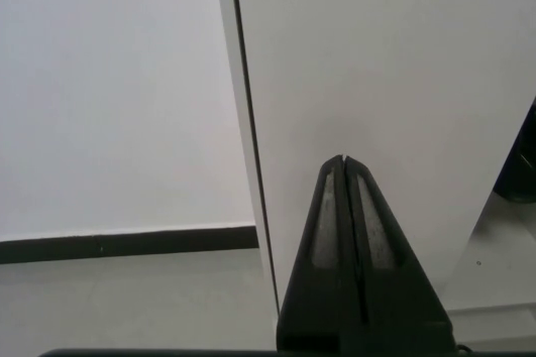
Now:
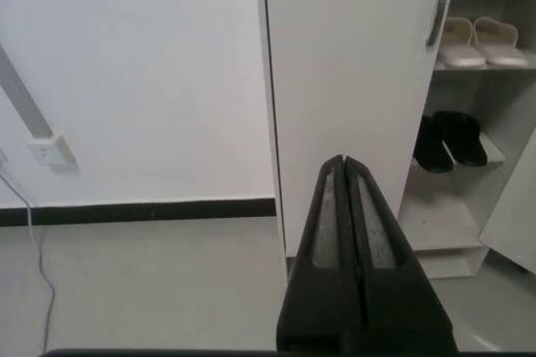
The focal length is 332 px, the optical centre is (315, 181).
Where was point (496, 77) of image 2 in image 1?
out of view
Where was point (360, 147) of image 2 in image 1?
[407, 168]
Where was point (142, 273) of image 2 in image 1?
[77, 339]
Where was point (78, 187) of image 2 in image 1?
out of view
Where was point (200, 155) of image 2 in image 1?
[157, 171]
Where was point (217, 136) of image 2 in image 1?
[179, 144]
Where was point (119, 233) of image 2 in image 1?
[53, 276]
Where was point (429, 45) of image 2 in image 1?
out of view
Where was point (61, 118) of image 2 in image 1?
out of view
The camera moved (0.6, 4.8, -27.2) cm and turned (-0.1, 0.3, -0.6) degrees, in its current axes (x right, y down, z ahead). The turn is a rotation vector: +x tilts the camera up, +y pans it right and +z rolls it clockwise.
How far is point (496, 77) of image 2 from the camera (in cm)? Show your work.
Same point in image 1: out of view, so can't triangulate
Depth by eye ~ 75.8 cm
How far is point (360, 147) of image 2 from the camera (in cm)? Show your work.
Same point in image 1: (407, 168)
Lens distortion: small
With the camera's turn undone = (407, 168) rotated by (0.1, -0.3, 0.6) degrees = (405, 168)
Disparity in x = 405 - 360 = 45 px
Pixels from centre = 405 - 315 = 90 px
Depth = (focal length * move right - pixels from centre * move ahead) / disparity = (332 * 0.6 - 90 * (-27.2)) / 45 = (199.2 - (-2448)) / 45 = 2647.2 / 45 = 58.8 cm
